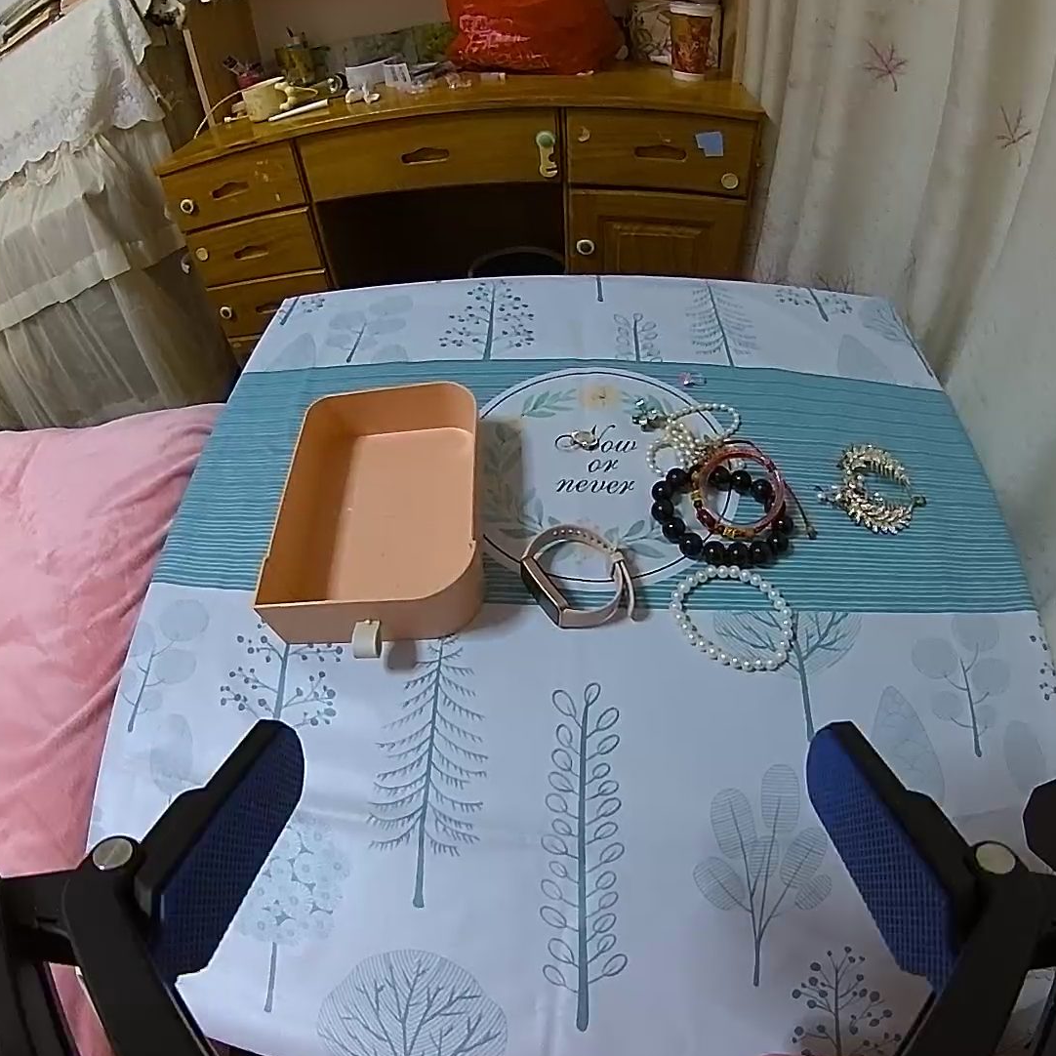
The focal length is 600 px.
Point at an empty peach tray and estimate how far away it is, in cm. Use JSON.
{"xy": [377, 521], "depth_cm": 40.2}
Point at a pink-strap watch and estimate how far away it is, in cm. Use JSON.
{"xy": [581, 572], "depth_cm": 37.6}
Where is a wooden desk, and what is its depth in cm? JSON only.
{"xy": [473, 156], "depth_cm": 89.0}
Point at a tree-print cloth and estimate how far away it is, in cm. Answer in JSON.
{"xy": [600, 822], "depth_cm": 29.3}
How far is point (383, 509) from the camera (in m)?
0.408
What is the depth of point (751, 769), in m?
0.303
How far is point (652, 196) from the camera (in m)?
0.935
